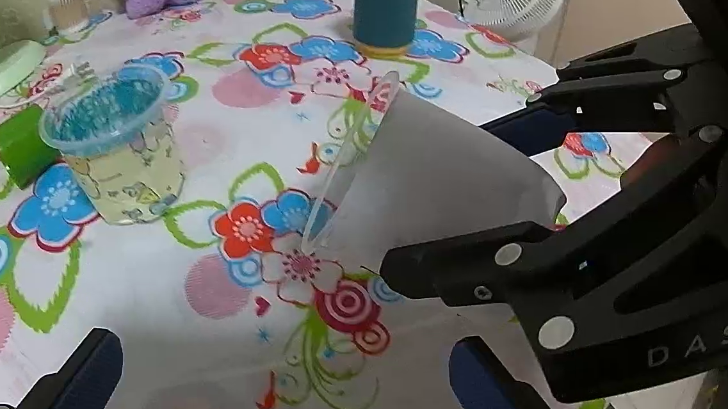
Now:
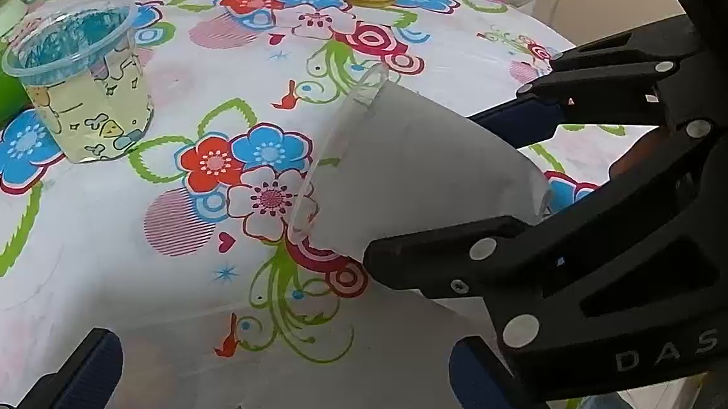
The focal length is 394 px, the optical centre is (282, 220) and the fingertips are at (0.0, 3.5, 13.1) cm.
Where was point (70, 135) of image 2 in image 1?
[108, 201]
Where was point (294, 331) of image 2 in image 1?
[326, 386]
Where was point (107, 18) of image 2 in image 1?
[139, 85]
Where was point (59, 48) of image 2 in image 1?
[91, 112]
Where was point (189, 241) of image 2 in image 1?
[228, 305]
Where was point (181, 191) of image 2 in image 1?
[217, 256]
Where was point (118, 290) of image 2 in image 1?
[163, 348]
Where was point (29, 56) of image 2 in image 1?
[64, 121]
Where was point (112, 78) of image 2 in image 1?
[148, 150]
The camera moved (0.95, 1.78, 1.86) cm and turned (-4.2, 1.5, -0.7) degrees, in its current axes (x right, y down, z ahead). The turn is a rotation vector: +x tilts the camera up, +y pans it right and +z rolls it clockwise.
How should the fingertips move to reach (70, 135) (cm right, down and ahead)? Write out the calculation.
Match in image 1: (108, 201)
Lens distortion: too large to triangulate
Depth by eye ≈ 18.4 cm
Right of the camera ≈ -11.3 cm
Down from the camera ≈ -4.5 cm
Offset = (right, down, depth) − fingertips = (-11.3, -4.5, 18.4) − (0.0, 3.5, 13.1) = (-11.3, -8.0, 5.3) cm
Between the fingers? no
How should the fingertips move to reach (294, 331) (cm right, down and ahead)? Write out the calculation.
Match in image 1: (326, 386)
Lens distortion: too large to triangulate
Depth by eye ≈ 14.5 cm
Right of the camera = (x − centre x) × depth ÷ focal length = (294 − 282) × 14.5 ÷ 394 = 0.4 cm
Down from the camera = (y − centre y) × depth ÷ focal length = (331 − 220) × 14.5 ÷ 394 = 4.1 cm
Offset = (right, down, depth) − fingertips = (0.4, 4.1, 14.5) − (0.0, 3.5, 13.1) = (0.4, 0.6, 1.4) cm
Between the fingers? maybe
